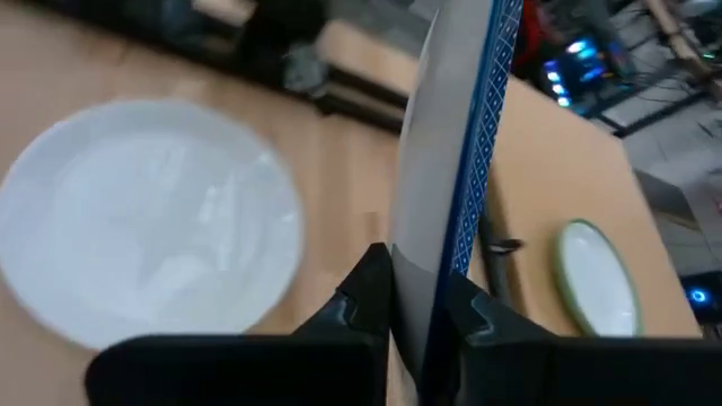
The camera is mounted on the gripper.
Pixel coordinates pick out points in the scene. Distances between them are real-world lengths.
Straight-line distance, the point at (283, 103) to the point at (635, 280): 88 centimeters.
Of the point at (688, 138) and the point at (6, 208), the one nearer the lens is the point at (6, 208).
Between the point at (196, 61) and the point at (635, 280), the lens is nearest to the point at (196, 61).
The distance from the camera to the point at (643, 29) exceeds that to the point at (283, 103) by 237 centimeters.
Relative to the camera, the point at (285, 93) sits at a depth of 46 centimeters.
